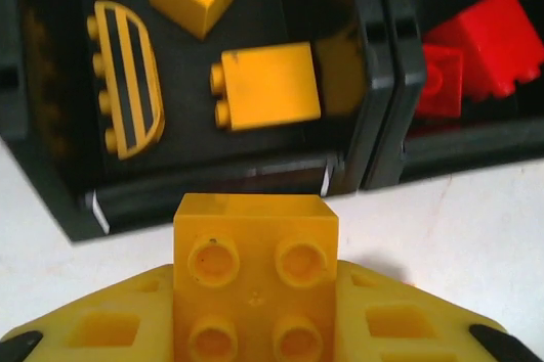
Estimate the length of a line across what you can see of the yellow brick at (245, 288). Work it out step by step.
True size ≈ 3.0 cm
Edge pixels: (174, 288), (334, 288)
Apparent size = 334 - 174 = 160 px
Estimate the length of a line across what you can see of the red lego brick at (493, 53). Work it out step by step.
True size ≈ 4.4 cm
Edge pixels: (466, 10), (515, 89)
Apparent size = √((515 - 466)² + (89 - 10)²) = 93 px
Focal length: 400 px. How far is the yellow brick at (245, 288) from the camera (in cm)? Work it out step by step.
Distance from the camera = focal length · true size / apparent size = 400 · 3.0 / 160 = 7.5 cm
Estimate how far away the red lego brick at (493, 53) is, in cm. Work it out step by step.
Distance from the camera = focal length · true size / apparent size = 400 · 4.4 / 93 = 18.9 cm
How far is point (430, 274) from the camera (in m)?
0.21
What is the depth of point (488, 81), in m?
0.19
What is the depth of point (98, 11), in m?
0.17
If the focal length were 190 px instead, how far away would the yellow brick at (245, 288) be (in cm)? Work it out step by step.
Distance from the camera = focal length · true size / apparent size = 190 · 3.0 / 160 = 3.6 cm
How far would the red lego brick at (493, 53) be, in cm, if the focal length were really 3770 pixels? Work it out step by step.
Distance from the camera = focal length · true size / apparent size = 3770 · 4.4 / 93 = 178.4 cm
